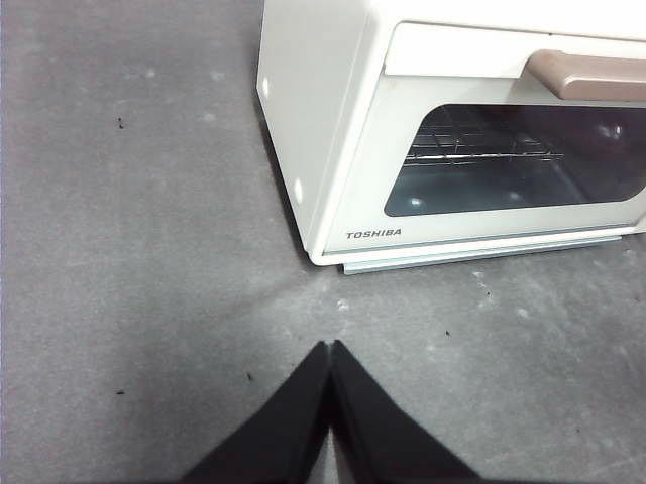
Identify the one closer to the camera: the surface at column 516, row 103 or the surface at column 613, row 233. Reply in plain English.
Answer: the surface at column 516, row 103
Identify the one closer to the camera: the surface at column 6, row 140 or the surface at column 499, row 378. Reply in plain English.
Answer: the surface at column 499, row 378
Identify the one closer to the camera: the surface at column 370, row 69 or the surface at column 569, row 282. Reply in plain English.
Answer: the surface at column 370, row 69
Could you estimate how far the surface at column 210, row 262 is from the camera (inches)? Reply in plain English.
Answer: The depth is 13.3 in.
